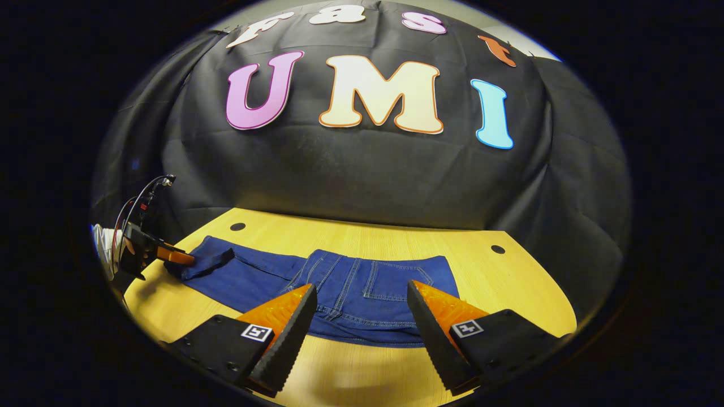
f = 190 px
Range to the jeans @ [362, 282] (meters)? The jeans @ [362, 282] sits about 0.298 meters away.
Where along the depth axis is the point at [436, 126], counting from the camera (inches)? It's about 17.5 inches away.
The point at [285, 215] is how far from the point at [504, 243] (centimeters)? Approximately 80.2 centimeters.
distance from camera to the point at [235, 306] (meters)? The depth is 0.209 meters.
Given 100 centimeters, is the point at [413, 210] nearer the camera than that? yes
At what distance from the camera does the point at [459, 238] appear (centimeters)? Roughly 53.0 centimeters from the viewpoint.
